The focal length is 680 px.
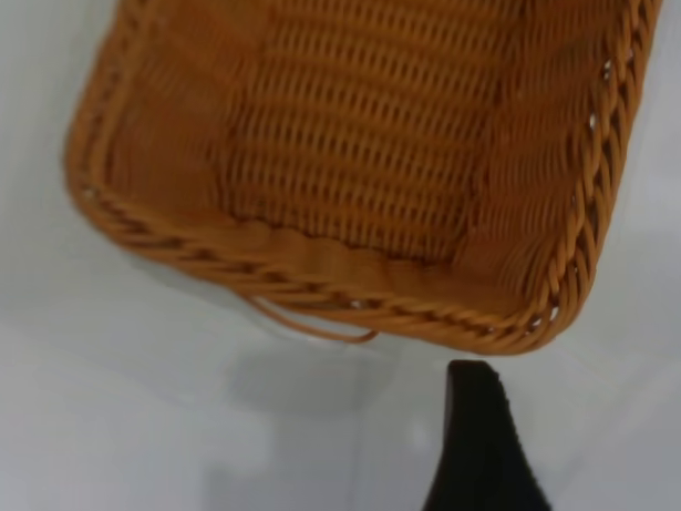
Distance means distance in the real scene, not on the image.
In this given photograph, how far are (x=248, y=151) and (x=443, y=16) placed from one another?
4.75 inches

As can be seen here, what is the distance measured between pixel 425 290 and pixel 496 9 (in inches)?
6.36

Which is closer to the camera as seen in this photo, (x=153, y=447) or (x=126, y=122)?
(x=126, y=122)

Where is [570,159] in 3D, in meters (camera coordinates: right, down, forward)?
(0.090, -0.038, 0.265)

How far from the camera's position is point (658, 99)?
0.358 metres

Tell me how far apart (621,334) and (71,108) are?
302mm

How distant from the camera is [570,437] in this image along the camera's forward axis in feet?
1.099

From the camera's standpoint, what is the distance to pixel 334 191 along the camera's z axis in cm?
32.9

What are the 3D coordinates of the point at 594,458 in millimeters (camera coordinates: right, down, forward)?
(125, 100, 334)

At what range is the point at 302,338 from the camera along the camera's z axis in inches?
13.24

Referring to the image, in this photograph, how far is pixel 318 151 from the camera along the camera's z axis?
33.3 centimetres

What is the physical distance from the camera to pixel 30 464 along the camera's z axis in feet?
1.058

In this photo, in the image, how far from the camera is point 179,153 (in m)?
0.302

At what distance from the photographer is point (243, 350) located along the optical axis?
13.16 inches

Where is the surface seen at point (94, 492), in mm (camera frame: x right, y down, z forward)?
(-115, 111, 321)

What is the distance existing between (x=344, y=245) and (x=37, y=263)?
5.99 inches

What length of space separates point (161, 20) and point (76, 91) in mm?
104

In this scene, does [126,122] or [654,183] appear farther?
[654,183]

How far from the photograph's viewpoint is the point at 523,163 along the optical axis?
301 millimetres

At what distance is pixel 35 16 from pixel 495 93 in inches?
9.49

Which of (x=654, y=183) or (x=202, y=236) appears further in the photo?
(x=654, y=183)
